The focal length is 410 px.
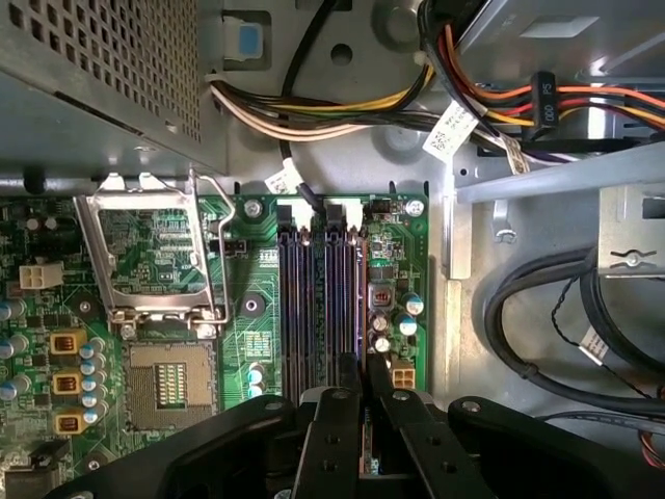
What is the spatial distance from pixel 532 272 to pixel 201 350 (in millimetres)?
161

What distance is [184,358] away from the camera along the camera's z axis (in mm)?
186

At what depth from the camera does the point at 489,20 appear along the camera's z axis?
0.121m

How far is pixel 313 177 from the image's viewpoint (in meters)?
0.192

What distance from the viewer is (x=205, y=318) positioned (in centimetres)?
18.3

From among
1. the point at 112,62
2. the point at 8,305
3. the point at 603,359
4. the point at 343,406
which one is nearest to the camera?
the point at 112,62

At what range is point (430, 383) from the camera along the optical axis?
0.205 m

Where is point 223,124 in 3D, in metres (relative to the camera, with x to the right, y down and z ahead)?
(-0.050, -0.059, 0.186)

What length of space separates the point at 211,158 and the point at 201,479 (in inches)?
4.66

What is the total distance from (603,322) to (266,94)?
18.1 cm

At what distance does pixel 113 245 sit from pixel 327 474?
0.147 meters

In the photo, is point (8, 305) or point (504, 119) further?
point (8, 305)

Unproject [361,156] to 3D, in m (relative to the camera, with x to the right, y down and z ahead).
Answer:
(0.013, -0.046, 0.193)

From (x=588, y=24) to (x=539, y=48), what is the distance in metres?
0.018

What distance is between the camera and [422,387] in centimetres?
19.4

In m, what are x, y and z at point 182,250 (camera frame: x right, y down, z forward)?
(-0.068, -0.002, 0.183)

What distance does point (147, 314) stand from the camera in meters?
0.179

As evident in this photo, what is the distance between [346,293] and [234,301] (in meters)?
0.051

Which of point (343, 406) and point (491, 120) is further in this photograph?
point (491, 120)

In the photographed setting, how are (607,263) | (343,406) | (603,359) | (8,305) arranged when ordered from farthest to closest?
(603,359)
(8,305)
(607,263)
(343,406)

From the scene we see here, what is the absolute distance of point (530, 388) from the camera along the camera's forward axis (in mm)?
208

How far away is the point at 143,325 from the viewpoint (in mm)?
183
